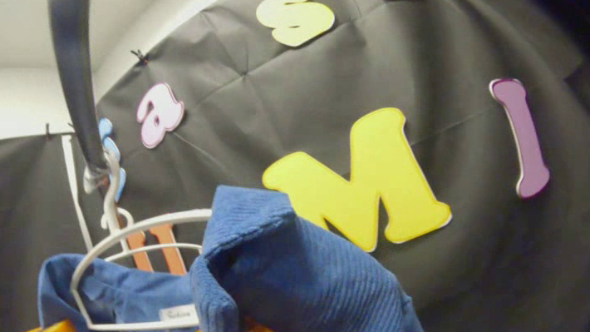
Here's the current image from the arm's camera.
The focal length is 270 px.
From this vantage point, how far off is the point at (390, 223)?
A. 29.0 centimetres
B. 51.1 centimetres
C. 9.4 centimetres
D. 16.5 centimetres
B
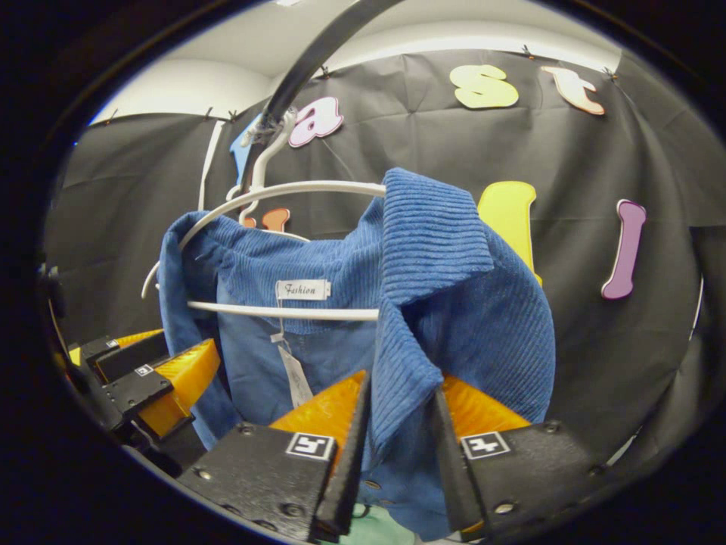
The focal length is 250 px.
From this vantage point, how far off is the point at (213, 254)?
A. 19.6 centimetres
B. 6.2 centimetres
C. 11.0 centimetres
A
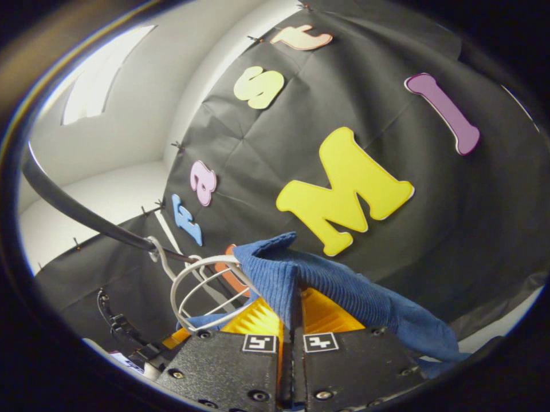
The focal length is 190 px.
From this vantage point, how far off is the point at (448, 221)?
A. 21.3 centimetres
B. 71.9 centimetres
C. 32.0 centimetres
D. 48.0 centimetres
C
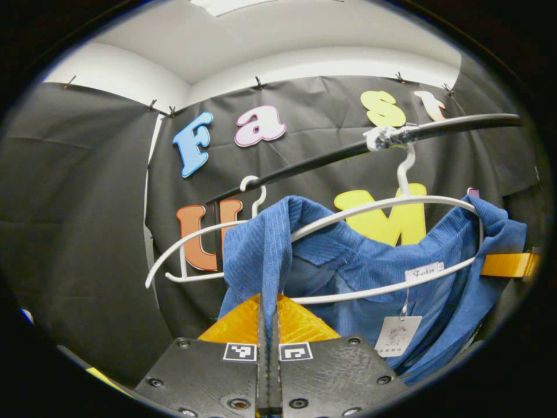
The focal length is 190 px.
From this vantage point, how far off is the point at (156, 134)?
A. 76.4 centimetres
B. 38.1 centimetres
A
